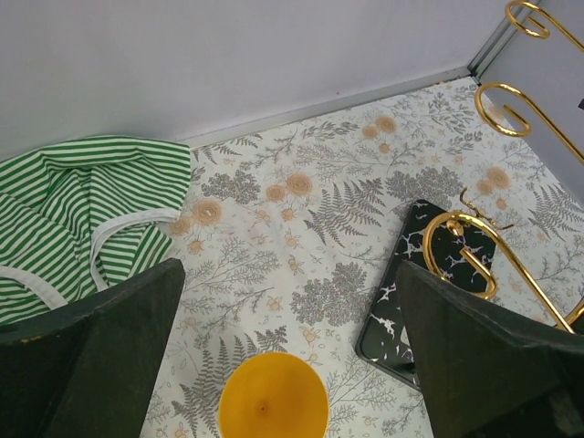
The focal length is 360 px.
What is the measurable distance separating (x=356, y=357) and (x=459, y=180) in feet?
1.18

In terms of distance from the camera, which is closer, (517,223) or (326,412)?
(326,412)

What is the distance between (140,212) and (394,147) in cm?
42.5

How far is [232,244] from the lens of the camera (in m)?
0.49

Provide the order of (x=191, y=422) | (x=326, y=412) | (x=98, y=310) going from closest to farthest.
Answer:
(x=98, y=310) → (x=326, y=412) → (x=191, y=422)

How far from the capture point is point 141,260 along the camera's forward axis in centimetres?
43.8

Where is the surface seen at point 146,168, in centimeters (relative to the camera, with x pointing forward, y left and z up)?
(49.7, 20.8, 7.8)

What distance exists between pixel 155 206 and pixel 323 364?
0.993 ft

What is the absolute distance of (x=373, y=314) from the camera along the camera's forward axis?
1.510 feet

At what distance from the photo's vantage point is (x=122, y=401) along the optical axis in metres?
0.10

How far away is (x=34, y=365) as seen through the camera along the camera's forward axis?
6.6cm

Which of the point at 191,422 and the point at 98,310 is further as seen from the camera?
the point at 191,422

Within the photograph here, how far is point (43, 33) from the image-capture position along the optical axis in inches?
13.40

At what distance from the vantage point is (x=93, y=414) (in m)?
0.09

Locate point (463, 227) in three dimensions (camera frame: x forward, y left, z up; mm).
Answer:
(539, -258, -6)

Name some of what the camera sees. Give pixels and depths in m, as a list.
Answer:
- green striped cloth [82, 210]: 0.447 m

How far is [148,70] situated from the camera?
429mm

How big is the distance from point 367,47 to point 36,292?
1.907 feet
